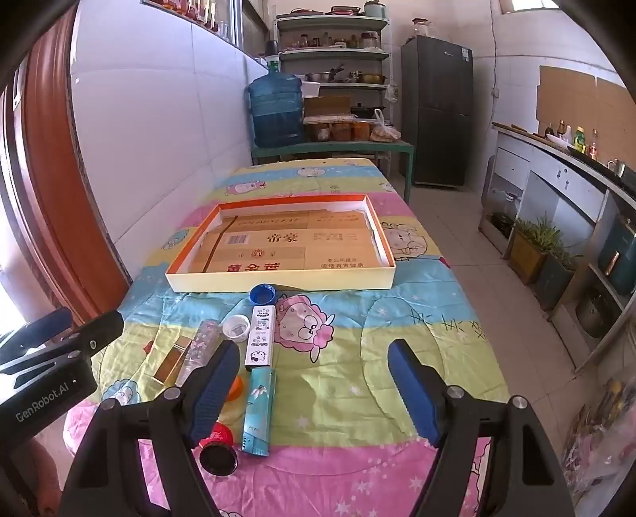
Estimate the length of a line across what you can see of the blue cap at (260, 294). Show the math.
Actual size ~ 3.2 cm
Opposite edges: (249, 294), (275, 294)
Size in pixels = 275 - 249 = 26 px
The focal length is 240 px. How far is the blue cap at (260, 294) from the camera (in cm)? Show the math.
Distance = focal length * actual size / size in pixels = 240 * 3.2 / 26 = 29.5 cm
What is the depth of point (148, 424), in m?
0.05
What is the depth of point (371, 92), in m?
1.81
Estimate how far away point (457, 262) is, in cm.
114.5
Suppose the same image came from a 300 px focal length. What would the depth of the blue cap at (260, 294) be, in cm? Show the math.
Distance = focal length * actual size / size in pixels = 300 * 3.2 / 26 = 36.9 cm
